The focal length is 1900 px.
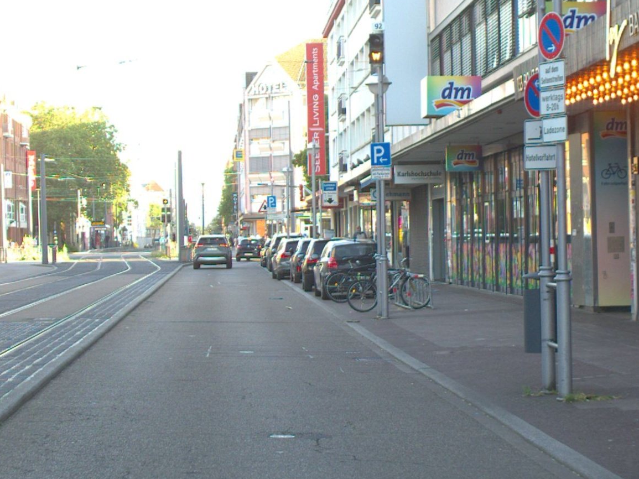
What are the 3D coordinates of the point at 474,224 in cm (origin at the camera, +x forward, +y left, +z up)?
(5043, -410, 40)

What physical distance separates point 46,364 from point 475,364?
5.03 m

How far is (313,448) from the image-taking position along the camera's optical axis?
1350cm

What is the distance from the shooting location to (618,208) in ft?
107

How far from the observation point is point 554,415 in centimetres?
1581

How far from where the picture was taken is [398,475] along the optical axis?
39.5 feet

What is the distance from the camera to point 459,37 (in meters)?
55.3

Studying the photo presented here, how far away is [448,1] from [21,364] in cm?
3751

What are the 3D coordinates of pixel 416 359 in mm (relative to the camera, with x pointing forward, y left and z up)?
(23824, -1216, -1498)

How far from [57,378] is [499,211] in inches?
1085

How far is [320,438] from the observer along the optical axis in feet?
47.1

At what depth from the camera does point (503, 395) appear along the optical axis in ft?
58.1

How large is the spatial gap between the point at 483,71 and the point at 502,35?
3.40 meters

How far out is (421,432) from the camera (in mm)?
14643

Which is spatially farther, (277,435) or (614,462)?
(277,435)

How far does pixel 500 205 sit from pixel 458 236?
35.1 feet

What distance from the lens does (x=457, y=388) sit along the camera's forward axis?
19.3 m

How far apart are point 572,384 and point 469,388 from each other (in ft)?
4.71

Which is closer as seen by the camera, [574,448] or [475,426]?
[574,448]

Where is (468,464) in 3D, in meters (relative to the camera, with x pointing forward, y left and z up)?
(12.70, -0.99, -1.50)

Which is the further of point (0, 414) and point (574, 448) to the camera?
point (0, 414)

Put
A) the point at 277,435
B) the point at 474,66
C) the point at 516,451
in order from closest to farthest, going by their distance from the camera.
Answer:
the point at 516,451 → the point at 277,435 → the point at 474,66

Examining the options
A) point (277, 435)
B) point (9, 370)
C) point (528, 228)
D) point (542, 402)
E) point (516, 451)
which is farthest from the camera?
point (528, 228)
